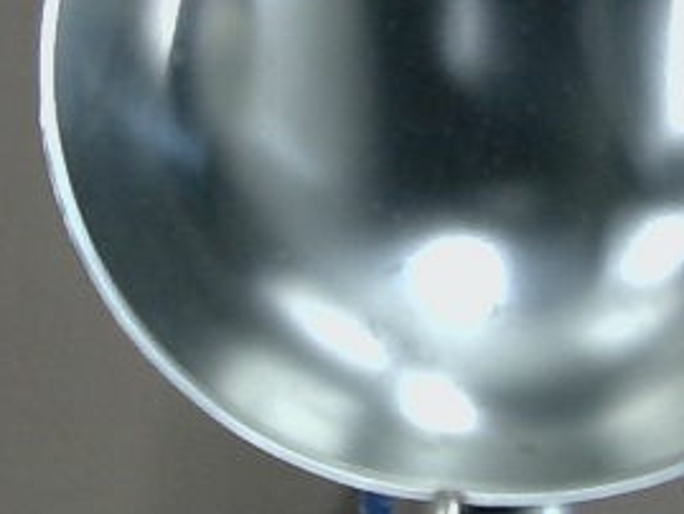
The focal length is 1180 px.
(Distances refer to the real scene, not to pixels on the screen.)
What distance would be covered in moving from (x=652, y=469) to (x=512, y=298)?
2.5 centimetres

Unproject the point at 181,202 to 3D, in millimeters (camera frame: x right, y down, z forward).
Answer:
(-15, -5, 110)

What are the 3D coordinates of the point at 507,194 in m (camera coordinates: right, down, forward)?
(0.016, -0.006, 0.116)

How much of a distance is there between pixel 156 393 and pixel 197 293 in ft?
0.651

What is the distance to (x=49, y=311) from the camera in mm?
304

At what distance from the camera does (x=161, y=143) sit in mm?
110

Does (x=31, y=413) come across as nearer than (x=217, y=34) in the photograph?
No

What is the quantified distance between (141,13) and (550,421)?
5.3 cm

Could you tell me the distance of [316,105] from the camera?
0.382ft

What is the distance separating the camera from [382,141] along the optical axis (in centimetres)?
11.7

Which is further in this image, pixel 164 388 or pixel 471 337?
pixel 164 388

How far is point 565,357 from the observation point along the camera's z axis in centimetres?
10.7

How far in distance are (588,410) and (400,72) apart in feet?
0.129

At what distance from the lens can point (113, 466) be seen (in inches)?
11.75

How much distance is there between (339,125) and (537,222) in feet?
0.072

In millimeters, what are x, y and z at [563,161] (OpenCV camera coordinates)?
(22, -10, 116)

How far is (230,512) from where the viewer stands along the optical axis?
294mm

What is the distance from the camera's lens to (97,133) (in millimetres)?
102

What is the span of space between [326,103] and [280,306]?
0.021m

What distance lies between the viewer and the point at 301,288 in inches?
4.38
